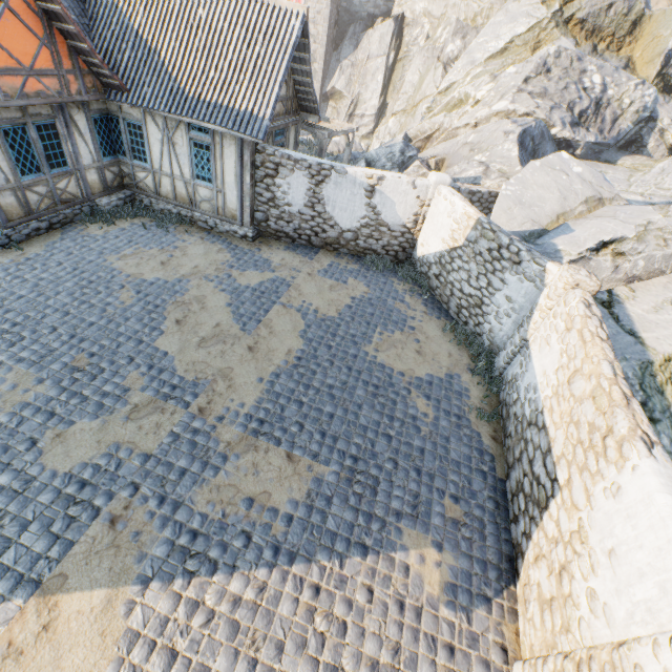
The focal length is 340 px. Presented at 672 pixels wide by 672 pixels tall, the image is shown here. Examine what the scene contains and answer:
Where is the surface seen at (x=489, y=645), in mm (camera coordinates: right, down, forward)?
(2189, 4400, 4781)

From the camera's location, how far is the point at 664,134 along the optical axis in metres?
18.5

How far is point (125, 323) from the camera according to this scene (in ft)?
26.5

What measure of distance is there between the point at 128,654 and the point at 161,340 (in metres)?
5.58

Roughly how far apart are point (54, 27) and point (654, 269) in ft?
53.0

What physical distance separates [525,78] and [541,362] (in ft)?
57.2

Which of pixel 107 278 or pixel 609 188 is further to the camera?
pixel 609 188

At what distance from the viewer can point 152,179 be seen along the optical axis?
11.9 metres

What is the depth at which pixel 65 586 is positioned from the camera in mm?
4434

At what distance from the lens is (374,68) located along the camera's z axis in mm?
34031

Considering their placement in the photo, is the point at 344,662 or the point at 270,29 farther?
the point at 270,29

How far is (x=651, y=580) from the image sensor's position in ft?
11.1

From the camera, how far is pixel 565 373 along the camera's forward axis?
610 cm

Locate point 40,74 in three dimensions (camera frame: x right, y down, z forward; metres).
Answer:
(-7.41, -6.57, 8.42)

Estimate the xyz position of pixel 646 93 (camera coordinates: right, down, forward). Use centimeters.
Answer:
(1639, -1279, 1775)

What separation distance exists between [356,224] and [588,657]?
11.4 meters

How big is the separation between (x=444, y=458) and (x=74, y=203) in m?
13.3

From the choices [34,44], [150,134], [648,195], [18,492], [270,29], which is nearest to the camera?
[18,492]

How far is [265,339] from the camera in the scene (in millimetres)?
8531

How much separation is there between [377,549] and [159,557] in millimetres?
3287

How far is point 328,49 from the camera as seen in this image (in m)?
35.8

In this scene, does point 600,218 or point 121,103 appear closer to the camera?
point 600,218

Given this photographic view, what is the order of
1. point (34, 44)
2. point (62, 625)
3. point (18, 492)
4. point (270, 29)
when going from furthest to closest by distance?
1. point (270, 29)
2. point (34, 44)
3. point (18, 492)
4. point (62, 625)
